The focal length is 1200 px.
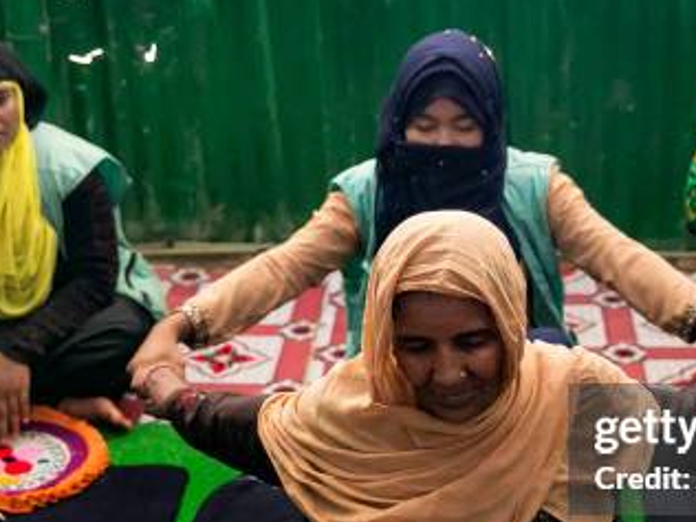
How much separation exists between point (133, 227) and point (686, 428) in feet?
9.67

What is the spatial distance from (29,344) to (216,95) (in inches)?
56.7

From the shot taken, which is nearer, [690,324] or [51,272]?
[690,324]

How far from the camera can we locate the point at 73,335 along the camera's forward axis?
3.41 metres

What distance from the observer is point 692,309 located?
230 centimetres

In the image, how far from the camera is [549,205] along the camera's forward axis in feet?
8.74

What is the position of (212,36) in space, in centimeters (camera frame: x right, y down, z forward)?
(-48, -79, 434)

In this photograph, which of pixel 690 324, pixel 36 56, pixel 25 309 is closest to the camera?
pixel 690 324

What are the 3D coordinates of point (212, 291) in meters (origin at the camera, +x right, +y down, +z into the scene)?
(-0.27, 0.06, 2.42)

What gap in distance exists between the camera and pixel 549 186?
2666 millimetres

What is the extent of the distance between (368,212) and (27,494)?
1170 mm

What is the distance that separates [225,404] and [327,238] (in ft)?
2.32

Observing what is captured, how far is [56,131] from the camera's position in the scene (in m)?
3.50

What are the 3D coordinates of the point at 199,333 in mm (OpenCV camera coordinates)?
(-288, 142, 2368)

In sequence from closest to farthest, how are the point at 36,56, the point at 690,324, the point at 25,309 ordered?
the point at 690,324 < the point at 25,309 < the point at 36,56

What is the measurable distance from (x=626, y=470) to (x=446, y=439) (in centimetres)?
33

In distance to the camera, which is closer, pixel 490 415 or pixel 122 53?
pixel 490 415

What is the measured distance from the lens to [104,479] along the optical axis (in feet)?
10.4

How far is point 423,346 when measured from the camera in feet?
5.70

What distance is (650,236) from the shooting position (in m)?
4.43

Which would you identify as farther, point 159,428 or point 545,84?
point 545,84

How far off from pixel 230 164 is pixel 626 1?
155 centimetres

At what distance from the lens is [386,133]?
8.38ft
